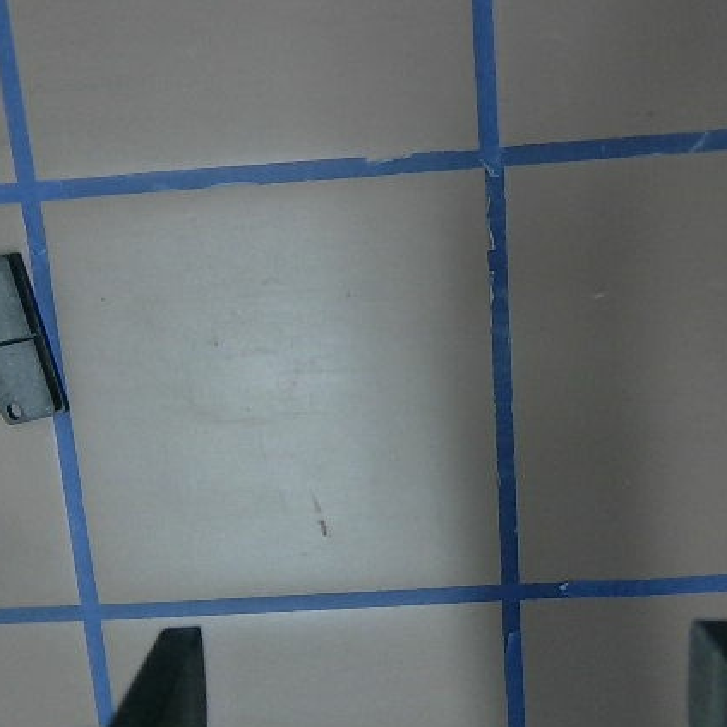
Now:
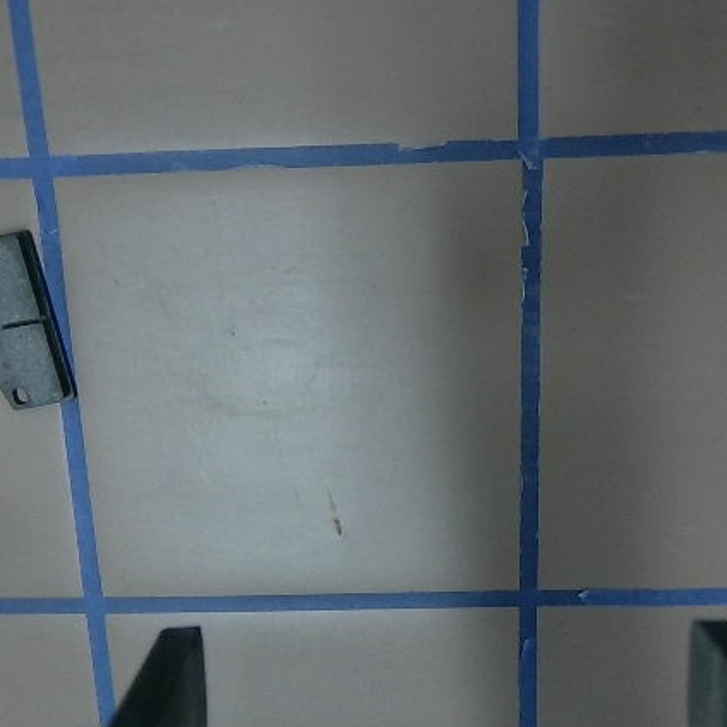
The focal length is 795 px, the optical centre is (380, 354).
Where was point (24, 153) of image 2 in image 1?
[12, 179]
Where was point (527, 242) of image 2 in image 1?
[492, 246]
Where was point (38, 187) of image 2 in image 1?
[26, 211]
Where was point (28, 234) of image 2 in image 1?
[18, 255]
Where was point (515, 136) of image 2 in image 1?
[476, 146]
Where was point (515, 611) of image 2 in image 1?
[498, 605]
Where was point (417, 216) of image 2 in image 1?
[387, 226]
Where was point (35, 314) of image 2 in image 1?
[26, 332]
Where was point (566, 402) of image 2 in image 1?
[538, 399]
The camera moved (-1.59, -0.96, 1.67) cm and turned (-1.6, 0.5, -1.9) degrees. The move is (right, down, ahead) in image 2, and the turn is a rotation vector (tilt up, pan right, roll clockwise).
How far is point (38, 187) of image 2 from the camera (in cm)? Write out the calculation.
In image 1: (26, 211)
Lens distortion: small
With the camera's turn undone = (26, 211) rotated by (1.6, -0.5, 1.9) degrees = (21, 175)
Disparity in x = 21 - 38 = -17 px
Pixels from centre = 21 - 380 = -359 px
Depth = (focal length * move right - pixels from centre * move ahead) / disparity = (795 * (-1.59) - (-359) * 1.67) / (-17) = (-1264.05 - (-599.53)) / (-17) = -664.52 / (-17) = 39.1 cm
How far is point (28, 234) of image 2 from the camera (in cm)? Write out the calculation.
In image 1: (18, 255)
Lens distortion: small
With the camera's turn undone = (18, 255) rotated by (1.6, -0.5, 1.9) degrees = (12, 220)
Disparity in x = 12 - 28 = -16 px
Pixels from centre = 12 - 380 = -368 px
Depth = (focal length * move right - pixels from centre * move ahead) / disparity = (795 * (-1.59) - (-368) * 1.67) / (-16) = (-1264.05 - (-614.56)) / (-16) = -649.49 / (-16) = 40.6 cm
